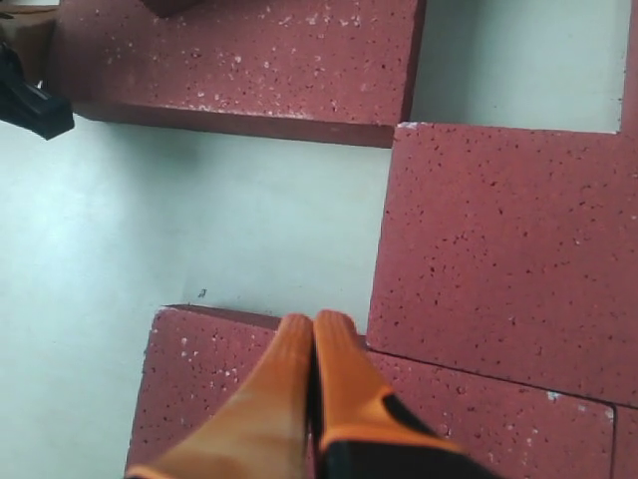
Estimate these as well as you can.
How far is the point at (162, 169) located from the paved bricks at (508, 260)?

244 mm.

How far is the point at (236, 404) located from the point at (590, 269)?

200 mm.

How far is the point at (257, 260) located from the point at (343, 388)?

247 mm.

